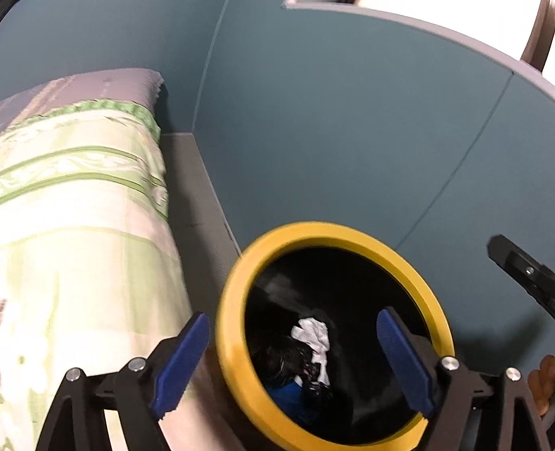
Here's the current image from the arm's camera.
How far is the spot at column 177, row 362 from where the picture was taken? 0.075 metres
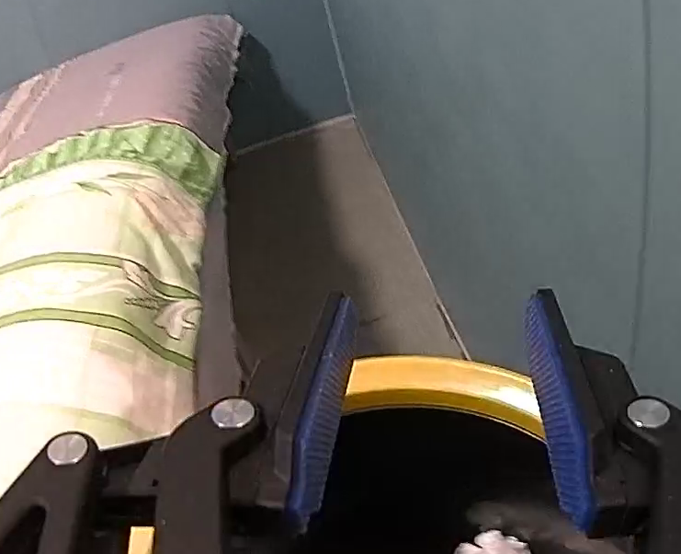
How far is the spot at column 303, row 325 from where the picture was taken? 1.155 metres
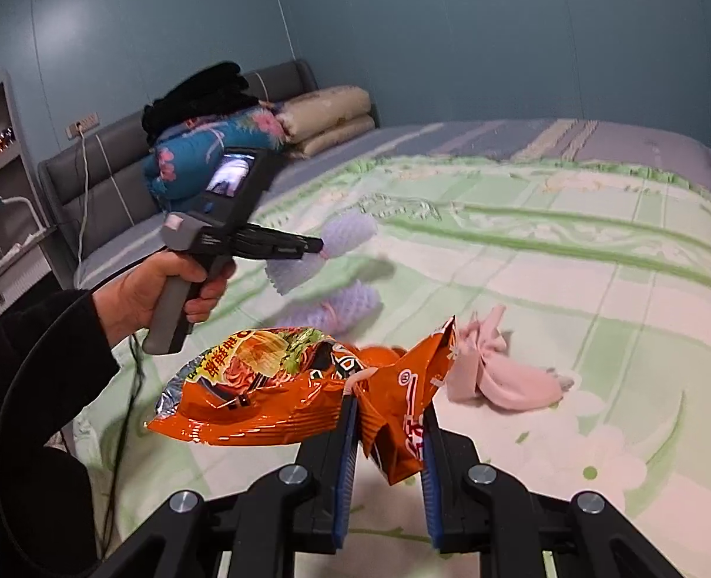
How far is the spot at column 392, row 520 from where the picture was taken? 0.187 metres
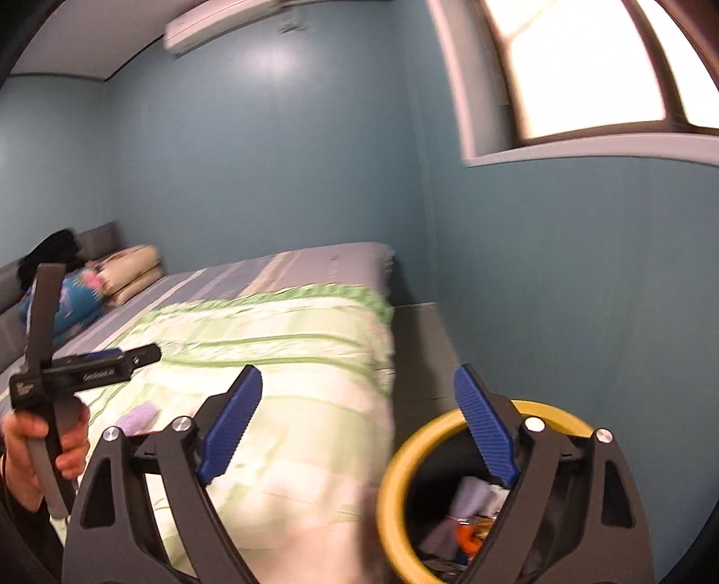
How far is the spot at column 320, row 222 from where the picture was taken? 1.670 metres
